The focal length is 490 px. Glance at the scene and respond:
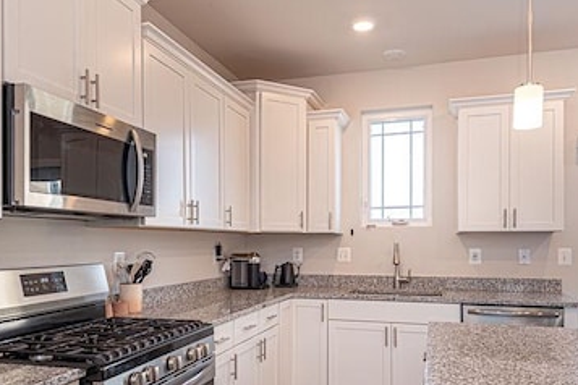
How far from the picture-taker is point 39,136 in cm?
170

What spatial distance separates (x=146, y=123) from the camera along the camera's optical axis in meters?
2.42

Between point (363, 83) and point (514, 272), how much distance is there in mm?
1936

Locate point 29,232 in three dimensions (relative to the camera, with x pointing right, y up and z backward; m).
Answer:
(-1.10, -0.17, -2.07)

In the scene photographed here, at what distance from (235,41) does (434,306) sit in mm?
2328

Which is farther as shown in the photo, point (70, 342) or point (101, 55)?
point (101, 55)

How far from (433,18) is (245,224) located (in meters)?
1.85

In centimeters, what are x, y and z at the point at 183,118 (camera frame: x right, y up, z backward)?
(-59, 40, -279)

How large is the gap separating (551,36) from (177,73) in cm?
258

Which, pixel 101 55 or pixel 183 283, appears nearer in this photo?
pixel 101 55

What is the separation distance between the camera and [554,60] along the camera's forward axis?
12.3 feet

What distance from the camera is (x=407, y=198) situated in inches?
160

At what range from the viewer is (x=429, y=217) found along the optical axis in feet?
12.9

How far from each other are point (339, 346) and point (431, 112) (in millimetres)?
2001

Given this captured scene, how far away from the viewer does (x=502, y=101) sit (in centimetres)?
355

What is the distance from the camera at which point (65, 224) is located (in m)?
2.27

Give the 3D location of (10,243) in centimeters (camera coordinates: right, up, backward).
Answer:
(-113, -21, -197)

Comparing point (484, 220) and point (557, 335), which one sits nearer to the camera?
point (557, 335)

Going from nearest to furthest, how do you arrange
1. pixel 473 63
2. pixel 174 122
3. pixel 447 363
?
pixel 447 363
pixel 174 122
pixel 473 63

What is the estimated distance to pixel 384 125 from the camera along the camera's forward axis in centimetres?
417

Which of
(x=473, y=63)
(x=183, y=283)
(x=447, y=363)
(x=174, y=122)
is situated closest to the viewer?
(x=447, y=363)

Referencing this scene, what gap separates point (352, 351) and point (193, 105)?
198 cm

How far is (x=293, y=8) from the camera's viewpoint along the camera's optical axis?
313cm
